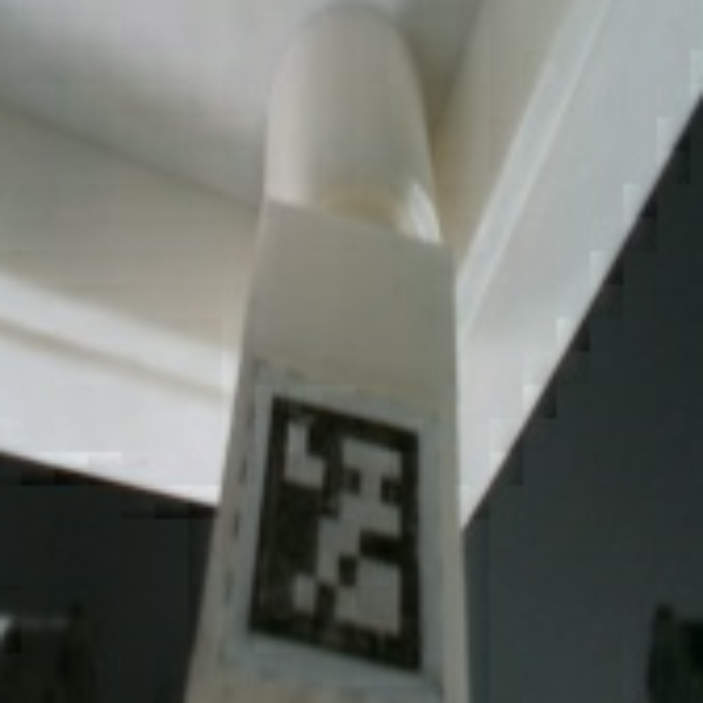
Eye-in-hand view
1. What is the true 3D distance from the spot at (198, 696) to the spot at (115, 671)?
17.8 centimeters
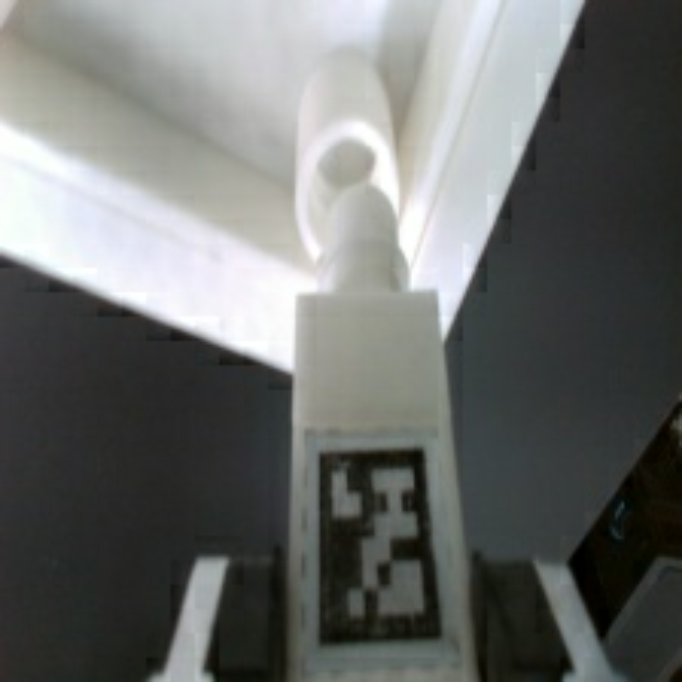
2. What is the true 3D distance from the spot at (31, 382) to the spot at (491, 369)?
20.2 centimeters
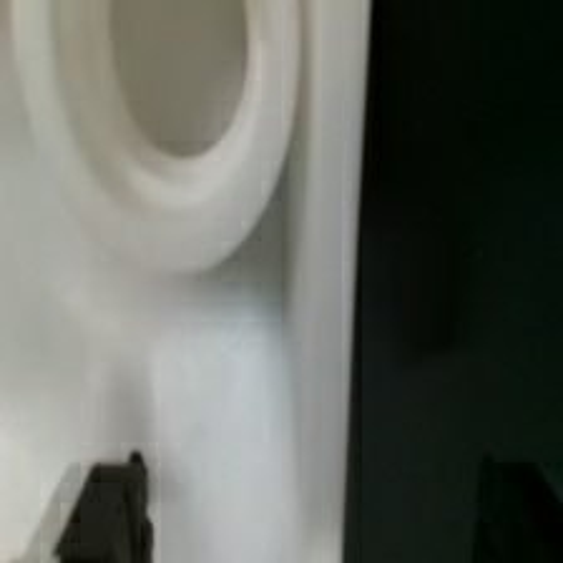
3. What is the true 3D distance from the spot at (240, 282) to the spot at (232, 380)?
1.2 centimeters
